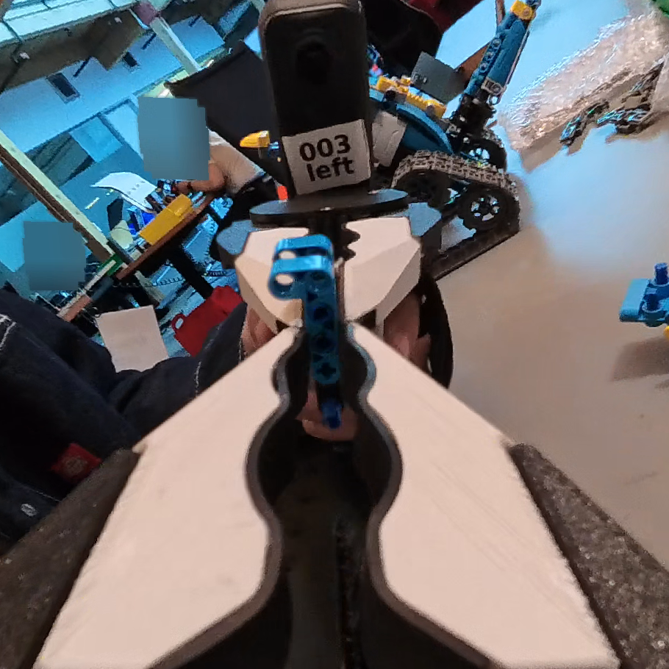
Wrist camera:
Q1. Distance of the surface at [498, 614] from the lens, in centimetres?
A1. 6.6 cm

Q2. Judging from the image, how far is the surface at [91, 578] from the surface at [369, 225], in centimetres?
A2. 18.6 cm

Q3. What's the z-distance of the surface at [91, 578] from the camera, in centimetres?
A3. 7.1 cm

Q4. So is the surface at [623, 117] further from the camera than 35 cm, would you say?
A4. yes

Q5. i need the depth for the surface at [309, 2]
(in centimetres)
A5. 25.6 cm

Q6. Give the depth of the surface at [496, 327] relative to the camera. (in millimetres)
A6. 357 mm

